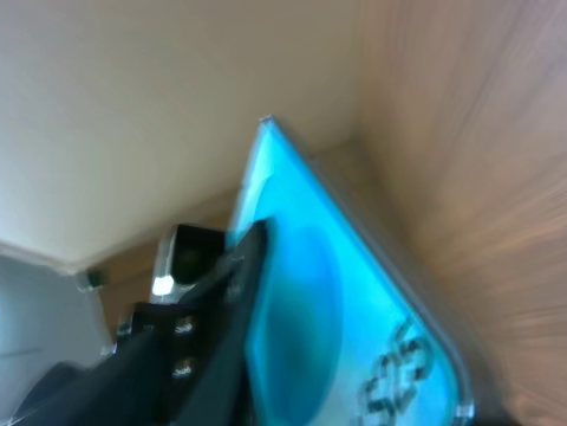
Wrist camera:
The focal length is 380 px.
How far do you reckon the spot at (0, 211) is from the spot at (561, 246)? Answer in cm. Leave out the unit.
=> 76.5
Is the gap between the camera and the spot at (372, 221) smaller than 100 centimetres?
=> Yes.
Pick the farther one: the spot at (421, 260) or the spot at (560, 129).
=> spot at (421, 260)
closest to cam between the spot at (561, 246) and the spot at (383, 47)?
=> spot at (561, 246)
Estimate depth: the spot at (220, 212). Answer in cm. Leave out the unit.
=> 90.1
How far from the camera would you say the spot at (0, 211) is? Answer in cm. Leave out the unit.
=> 61.5
